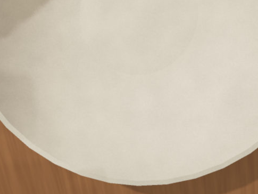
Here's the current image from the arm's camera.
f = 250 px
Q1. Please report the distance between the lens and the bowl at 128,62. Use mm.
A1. approximately 169 mm

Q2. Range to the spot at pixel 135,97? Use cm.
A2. approximately 17.1 cm

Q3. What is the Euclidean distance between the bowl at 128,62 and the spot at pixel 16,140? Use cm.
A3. approximately 10.3 cm

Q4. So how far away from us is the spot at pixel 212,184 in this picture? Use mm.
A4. approximately 201 mm

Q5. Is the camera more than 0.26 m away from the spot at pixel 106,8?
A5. no

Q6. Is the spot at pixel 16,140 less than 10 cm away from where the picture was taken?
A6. no

